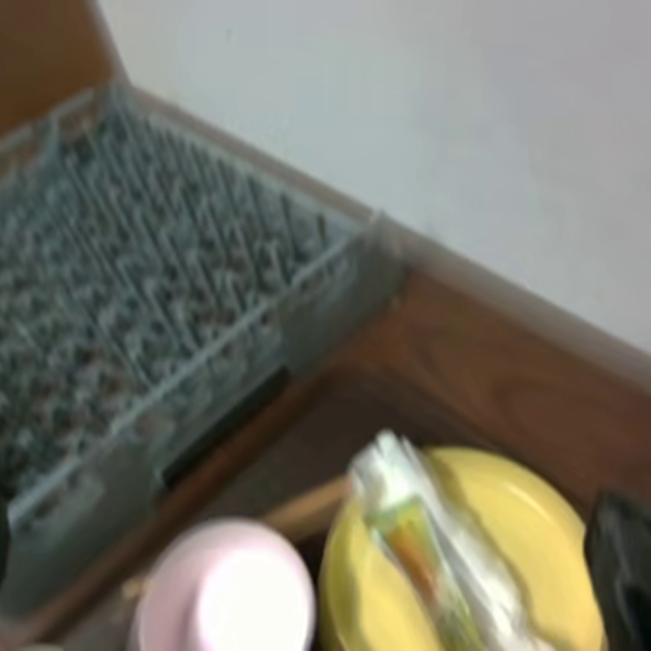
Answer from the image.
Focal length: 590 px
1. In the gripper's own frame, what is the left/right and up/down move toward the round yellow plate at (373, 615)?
58 mm to the right and 290 mm down
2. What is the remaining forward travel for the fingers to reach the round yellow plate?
~220 mm
